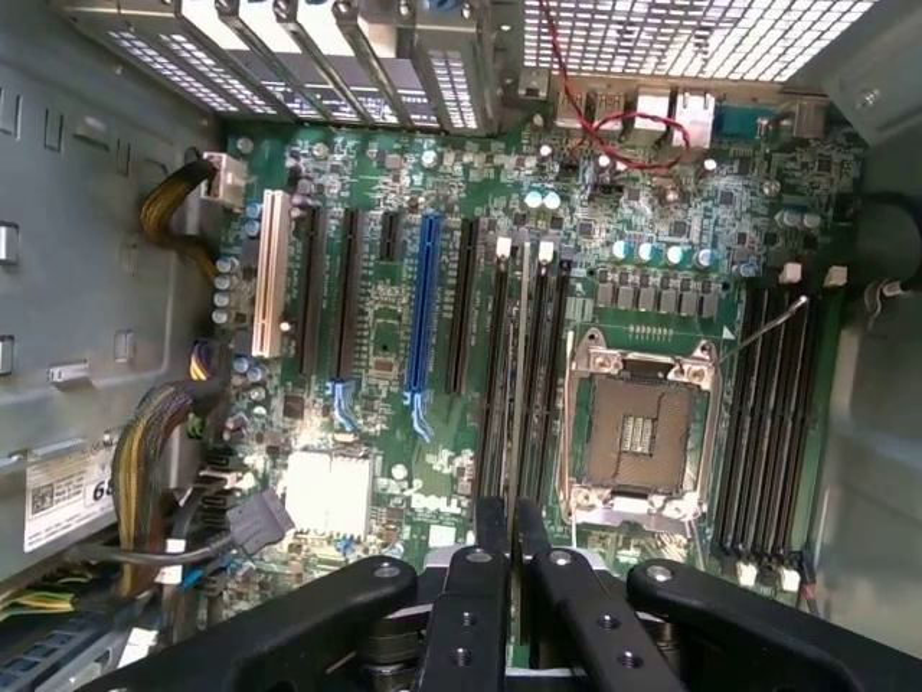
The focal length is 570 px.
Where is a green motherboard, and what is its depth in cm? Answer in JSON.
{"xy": [437, 289], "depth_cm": 29.3}
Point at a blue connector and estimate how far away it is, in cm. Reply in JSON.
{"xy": [430, 238], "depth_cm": 28.5}
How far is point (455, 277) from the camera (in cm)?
29.2
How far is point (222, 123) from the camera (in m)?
0.30
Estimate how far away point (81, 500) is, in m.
0.24
